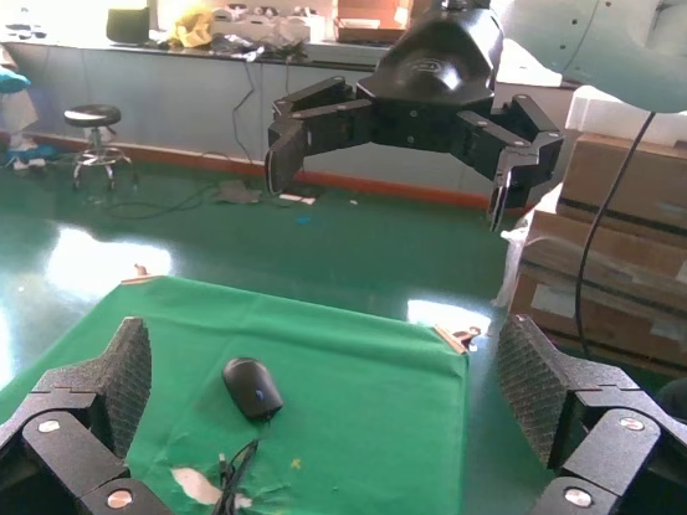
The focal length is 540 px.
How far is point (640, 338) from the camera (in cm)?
178.1
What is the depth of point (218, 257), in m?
2.427
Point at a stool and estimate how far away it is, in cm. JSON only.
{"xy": [87, 117], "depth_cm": 281.6}
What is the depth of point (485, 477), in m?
1.465
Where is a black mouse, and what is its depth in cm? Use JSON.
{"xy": [249, 379], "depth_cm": 67.2}
